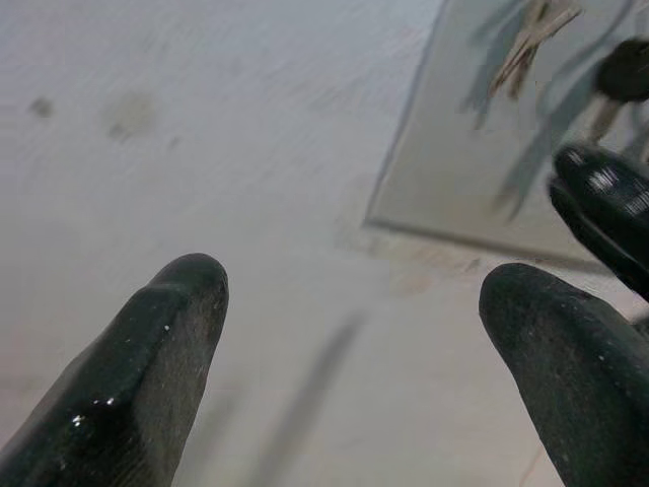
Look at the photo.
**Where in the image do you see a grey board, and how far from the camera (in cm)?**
<477, 171>, 26.1cm

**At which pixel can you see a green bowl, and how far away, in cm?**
I don't see any green bowl in this image.

